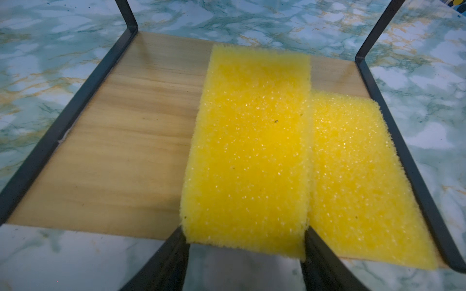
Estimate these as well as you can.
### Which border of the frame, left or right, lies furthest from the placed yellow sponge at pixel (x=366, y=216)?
left

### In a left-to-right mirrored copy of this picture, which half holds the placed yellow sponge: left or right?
left

